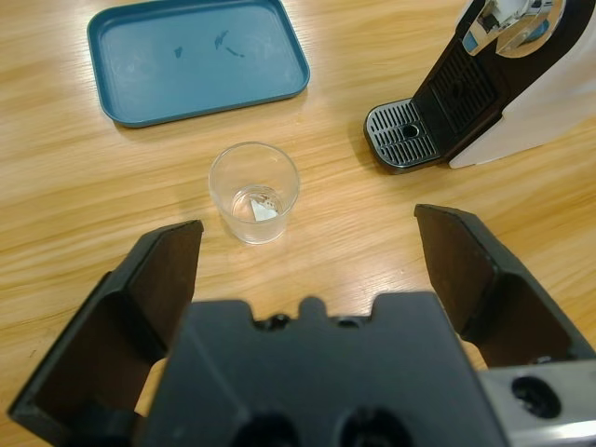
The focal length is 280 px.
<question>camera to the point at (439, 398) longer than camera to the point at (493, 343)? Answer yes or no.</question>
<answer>No</answer>
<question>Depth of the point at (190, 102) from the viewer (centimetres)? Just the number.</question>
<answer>31.8</answer>
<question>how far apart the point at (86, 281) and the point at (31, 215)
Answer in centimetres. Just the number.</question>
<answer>8.9</answer>
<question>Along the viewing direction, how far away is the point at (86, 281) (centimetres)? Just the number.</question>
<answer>26.0</answer>
